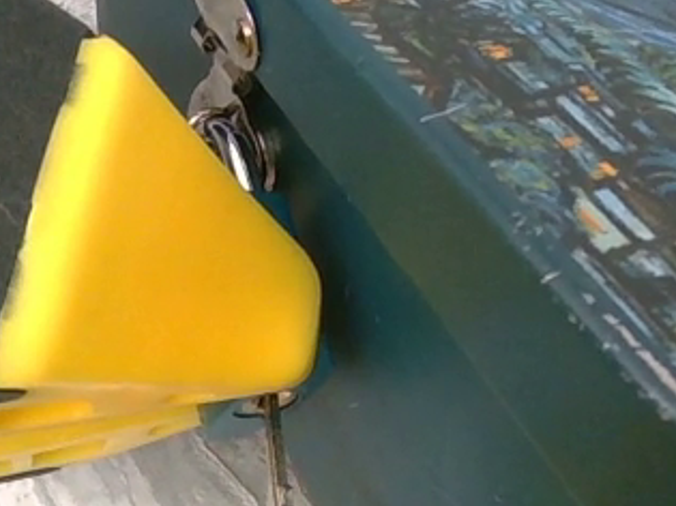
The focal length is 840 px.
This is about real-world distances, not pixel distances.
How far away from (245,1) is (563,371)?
6.0cm

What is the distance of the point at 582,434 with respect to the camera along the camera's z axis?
0.070m

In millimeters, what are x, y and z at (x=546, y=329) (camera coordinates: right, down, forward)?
(17, 6, 71)

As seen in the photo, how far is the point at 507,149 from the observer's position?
7.9cm

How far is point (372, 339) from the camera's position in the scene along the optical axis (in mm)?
105

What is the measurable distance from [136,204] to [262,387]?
0.025 metres

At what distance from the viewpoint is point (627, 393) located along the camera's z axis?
64 millimetres

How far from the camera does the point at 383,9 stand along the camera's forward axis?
9.3 centimetres

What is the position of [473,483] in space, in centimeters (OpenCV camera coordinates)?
(1.5, 2.6, 9.4)

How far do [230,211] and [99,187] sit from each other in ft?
0.056

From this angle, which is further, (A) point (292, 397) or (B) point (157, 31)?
(B) point (157, 31)

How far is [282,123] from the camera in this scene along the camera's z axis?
10.8 cm

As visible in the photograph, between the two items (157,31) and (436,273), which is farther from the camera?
(157,31)

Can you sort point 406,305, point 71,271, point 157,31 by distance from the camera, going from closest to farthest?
point 71,271 < point 406,305 < point 157,31

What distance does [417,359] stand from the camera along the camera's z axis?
97mm

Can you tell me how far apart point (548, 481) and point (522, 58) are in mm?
43

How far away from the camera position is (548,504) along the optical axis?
8.2 centimetres

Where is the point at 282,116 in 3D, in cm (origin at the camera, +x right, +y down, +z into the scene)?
(-0.7, -1.7, 10.8)

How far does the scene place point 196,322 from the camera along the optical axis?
0.079 m

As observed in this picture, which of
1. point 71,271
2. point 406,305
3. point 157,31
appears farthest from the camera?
point 157,31

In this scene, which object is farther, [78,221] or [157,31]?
[157,31]

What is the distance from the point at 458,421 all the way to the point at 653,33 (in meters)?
0.048
